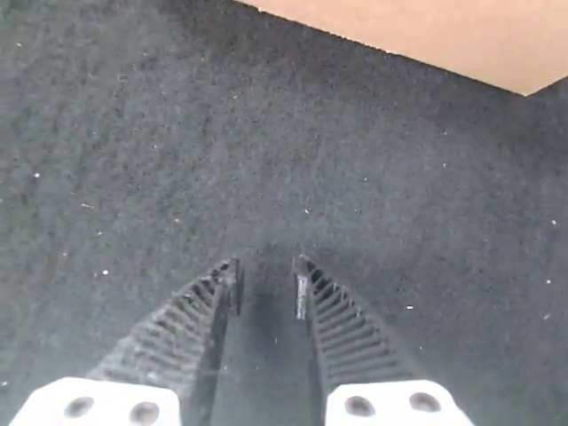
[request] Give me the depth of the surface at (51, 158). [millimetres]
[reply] roughly 138 mm
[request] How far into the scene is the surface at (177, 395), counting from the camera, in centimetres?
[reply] roughly 7.6 cm
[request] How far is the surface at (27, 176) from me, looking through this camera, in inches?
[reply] roughly 5.4 in
